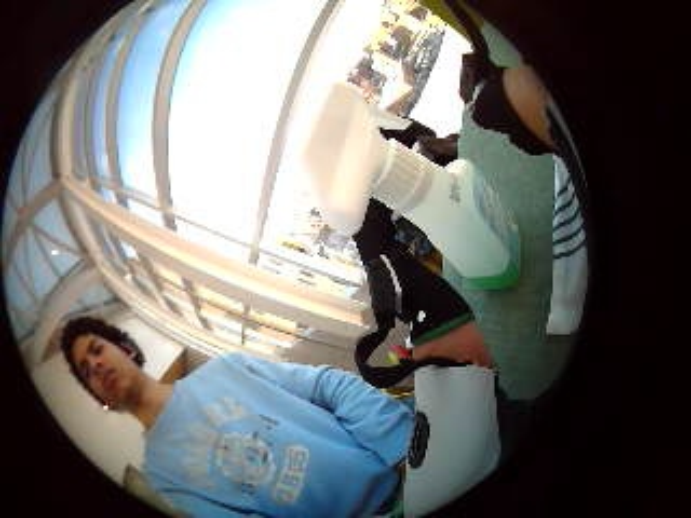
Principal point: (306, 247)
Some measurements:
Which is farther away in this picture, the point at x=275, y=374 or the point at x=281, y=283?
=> the point at x=281, y=283
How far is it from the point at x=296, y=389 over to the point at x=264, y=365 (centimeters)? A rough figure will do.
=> approx. 10 cm
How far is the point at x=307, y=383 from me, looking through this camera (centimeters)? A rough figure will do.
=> approx. 31 cm
